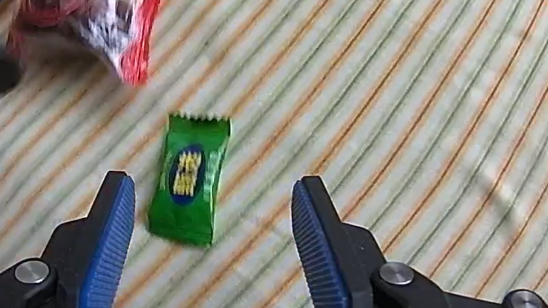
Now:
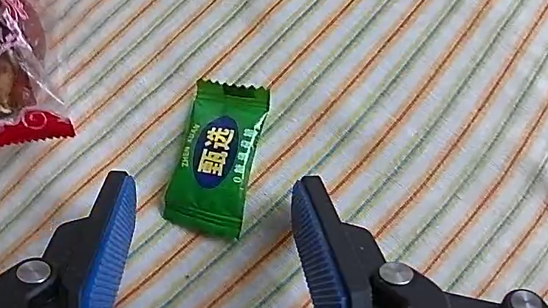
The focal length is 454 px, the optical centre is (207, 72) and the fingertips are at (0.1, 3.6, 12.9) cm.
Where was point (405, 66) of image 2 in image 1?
[348, 89]
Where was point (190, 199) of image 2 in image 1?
[169, 215]
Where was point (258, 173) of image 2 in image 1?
[224, 190]
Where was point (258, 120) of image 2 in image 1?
[222, 144]
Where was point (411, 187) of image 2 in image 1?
[355, 194]
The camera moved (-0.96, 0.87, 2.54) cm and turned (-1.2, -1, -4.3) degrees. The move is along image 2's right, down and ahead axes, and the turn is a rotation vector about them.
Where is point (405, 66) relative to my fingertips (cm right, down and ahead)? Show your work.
In image 1: (348, 89)
Lens distortion: too large to triangulate
Depth ≈ 13.9 cm
Right of the camera ≈ 6.5 cm
Down from the camera ≈ -0.2 cm
Offset = (right, down, depth) − fingertips = (6.5, -0.2, 13.9) − (0.1, 3.6, 12.9) = (6.4, -3.8, 1.0) cm
Would the fingertips close on that exact spot? no
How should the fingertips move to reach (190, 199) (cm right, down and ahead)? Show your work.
In image 1: (169, 215)
Lens distortion: small
With the camera's turn undone = (169, 215) rotated by (1.2, 1, 4.3) degrees = (167, 201)
Parallax in x = 167 − 190 = -23 px
Pixels from centre = 167 − 207 = -40 px
Depth = (focal length × move right − pixels from centre × move ahead) ÷ parallax = (454 × (-0.96) − (-40) × 2.54) ÷ (-23) = (-435.84 − (-101.6)) ÷ (-23) = -334.24 ÷ (-23) = 14.5 cm
Right of the camera ≈ -0.6 cm
Down from the camera ≈ 4.2 cm
Offset = (right, down, depth) − fingertips = (-0.6, 4.2, 14.5) − (0.1, 3.6, 12.9) = (-0.7, 0.6, 1.6) cm
Would the fingertips close on that exact spot? maybe
